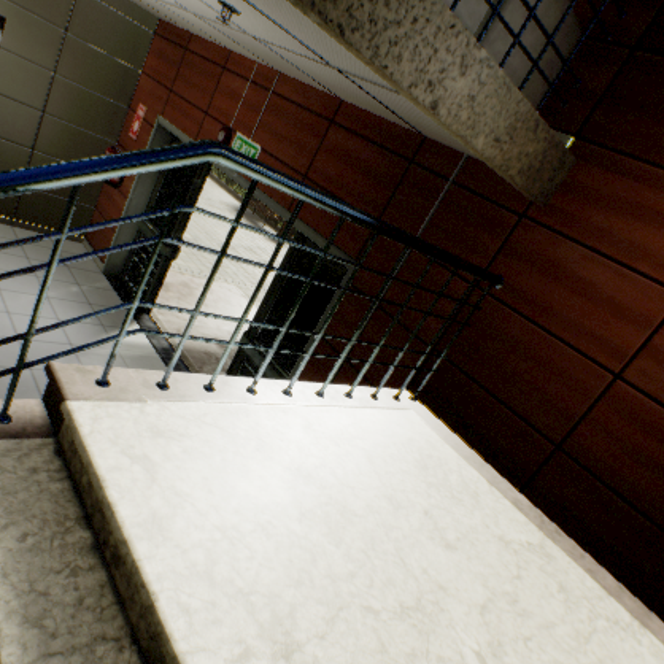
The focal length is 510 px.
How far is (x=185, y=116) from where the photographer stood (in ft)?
20.1

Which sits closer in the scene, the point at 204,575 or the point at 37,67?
the point at 204,575

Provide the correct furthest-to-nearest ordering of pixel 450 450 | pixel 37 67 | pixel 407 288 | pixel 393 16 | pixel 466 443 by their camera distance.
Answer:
pixel 37 67 → pixel 407 288 → pixel 466 443 → pixel 450 450 → pixel 393 16

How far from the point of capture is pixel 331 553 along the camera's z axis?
1.71 m

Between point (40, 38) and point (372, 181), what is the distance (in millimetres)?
4940

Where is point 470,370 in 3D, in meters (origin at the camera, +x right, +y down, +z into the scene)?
(0.89, 0.26, 3.34)

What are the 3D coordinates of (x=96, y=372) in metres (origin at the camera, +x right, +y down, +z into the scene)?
(-0.93, 0.16, 1.93)

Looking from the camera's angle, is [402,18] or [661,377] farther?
[661,377]

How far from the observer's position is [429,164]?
12.3ft

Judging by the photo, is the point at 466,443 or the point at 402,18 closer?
the point at 402,18

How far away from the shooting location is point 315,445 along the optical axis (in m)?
2.30

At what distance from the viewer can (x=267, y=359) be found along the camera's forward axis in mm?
2379

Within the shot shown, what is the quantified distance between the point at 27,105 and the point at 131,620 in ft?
23.3

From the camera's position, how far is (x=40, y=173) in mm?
1374

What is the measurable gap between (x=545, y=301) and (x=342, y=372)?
1.59 meters

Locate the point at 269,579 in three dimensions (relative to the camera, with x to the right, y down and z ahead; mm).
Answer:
(-189, 740, 1466)

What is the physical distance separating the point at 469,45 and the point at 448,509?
2.00 meters

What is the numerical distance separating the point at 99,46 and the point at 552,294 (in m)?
6.49

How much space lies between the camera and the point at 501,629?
1.81 m

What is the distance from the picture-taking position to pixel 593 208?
9.84 ft

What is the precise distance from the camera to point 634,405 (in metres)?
2.72

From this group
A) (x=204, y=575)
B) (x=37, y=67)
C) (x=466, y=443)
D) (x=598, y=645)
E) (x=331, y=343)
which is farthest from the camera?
(x=37, y=67)

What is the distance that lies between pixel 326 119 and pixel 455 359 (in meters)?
2.45
